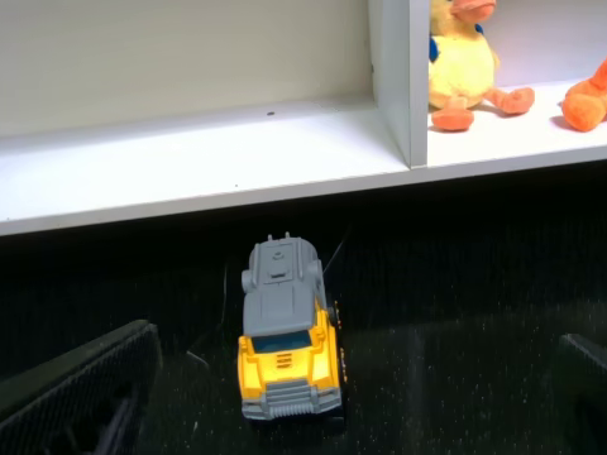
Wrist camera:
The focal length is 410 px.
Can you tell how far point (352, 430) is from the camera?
234 millimeters

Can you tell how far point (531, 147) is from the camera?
288 millimeters

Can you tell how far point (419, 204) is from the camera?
421 millimeters

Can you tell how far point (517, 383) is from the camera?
239 millimeters

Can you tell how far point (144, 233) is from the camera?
451 millimeters

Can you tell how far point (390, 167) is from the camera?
292 millimeters

